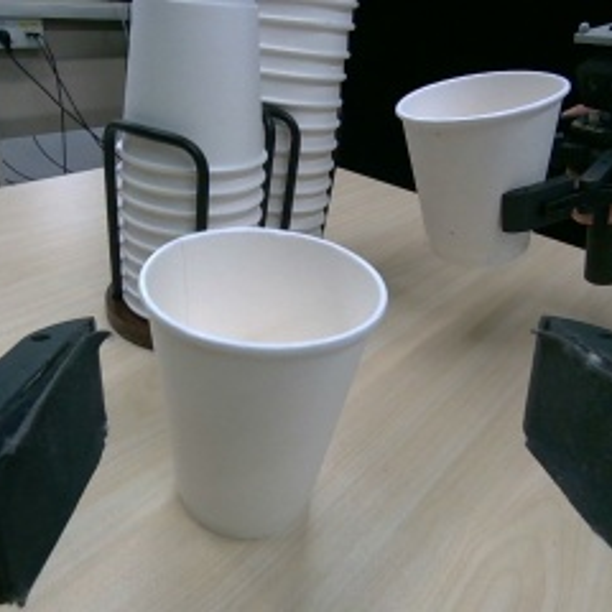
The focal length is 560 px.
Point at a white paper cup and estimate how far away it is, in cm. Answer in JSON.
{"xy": [263, 371], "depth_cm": 16.8}
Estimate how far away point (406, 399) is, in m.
0.313
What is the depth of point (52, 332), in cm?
9.0
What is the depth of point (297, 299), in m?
0.236
